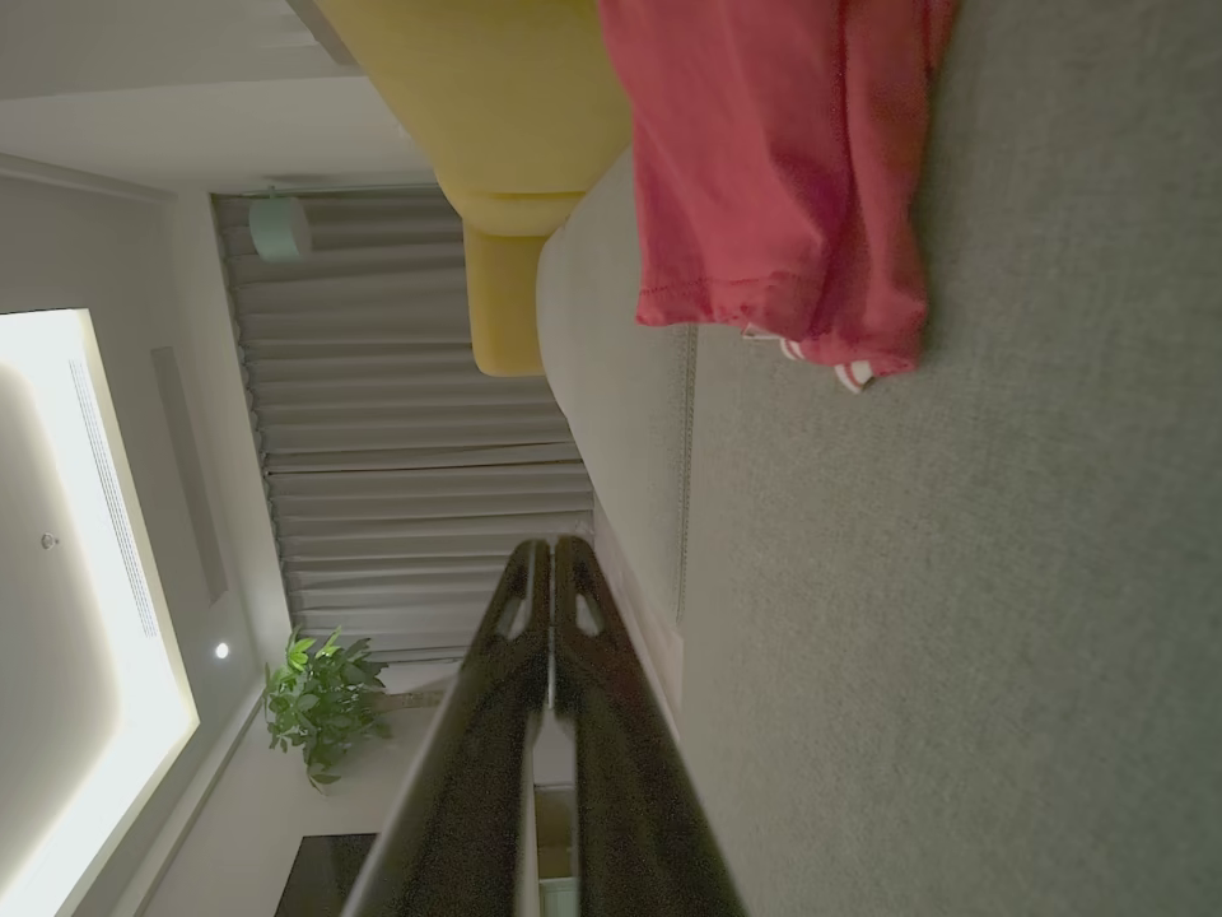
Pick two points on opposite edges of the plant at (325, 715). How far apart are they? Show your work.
True size ≈ 71.2 cm
Edge pixels: (320, 647), (331, 782)
Size in the image = √((331 − 320)² + (782 − 647)²) = 135 px
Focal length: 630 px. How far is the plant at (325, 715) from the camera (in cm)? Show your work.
Depth = focal length × true size ÷ size in the image = 630 × 71.2 ÷ 135 = 332.3 cm
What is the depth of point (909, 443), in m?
0.17
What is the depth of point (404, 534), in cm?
401.4
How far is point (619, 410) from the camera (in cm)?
72.9
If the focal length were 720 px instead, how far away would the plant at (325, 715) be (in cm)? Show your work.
Depth = focal length × true size ÷ size in the image = 720 × 71.2 ÷ 135 = 379.7 cm
